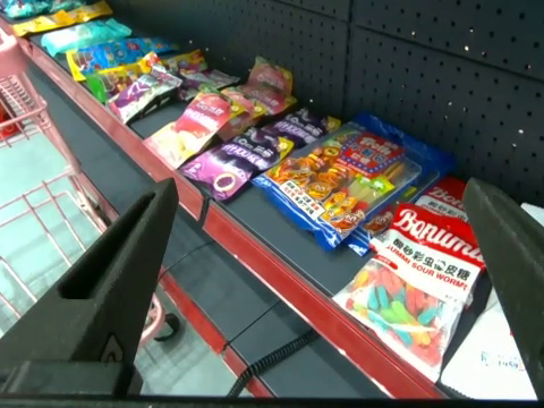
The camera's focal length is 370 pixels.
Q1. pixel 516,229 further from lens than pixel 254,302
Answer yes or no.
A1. no

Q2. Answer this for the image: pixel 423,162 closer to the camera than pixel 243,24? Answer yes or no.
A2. yes

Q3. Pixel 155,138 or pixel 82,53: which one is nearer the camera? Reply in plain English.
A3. Depth-wise, of pixel 155,138 and pixel 82,53, the nearer is pixel 155,138.

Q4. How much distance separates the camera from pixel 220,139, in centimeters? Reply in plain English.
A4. Pixel 220,139 sits 64.7 centimeters from the camera.

